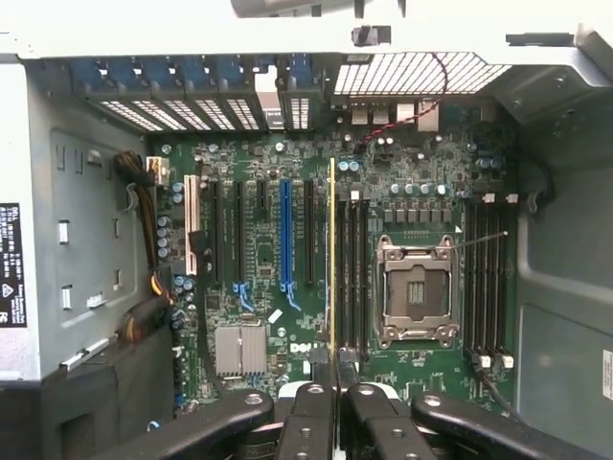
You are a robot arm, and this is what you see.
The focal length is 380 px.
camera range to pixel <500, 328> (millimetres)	341
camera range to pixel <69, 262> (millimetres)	224
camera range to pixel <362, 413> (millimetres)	97
